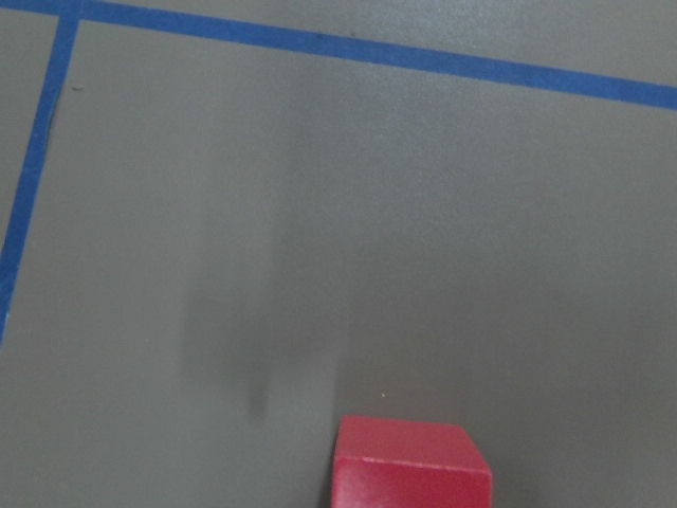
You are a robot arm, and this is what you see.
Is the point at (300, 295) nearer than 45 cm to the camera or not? Yes.
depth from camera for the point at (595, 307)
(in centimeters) Approximately 21.1 cm.
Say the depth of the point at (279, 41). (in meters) Approximately 0.226 m.
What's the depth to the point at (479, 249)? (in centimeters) Approximately 21.5 cm.
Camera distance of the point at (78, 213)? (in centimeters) Approximately 22.3 cm.
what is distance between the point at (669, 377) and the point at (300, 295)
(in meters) Approximately 0.162 m.
